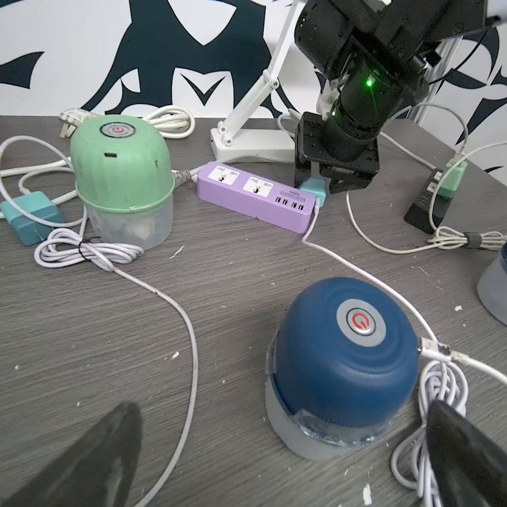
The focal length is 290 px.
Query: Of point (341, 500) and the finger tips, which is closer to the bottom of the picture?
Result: point (341, 500)
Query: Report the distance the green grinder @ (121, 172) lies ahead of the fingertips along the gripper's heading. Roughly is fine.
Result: roughly 19 centimeters
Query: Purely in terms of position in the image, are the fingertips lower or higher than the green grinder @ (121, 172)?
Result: lower
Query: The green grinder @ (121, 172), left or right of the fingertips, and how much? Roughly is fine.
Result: left by 13 centimeters
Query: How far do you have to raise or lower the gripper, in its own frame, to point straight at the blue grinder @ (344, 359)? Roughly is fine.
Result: down by 3 centimeters
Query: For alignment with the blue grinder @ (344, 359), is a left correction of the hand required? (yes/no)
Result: no
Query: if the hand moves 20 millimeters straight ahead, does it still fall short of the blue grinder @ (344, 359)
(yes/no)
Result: yes
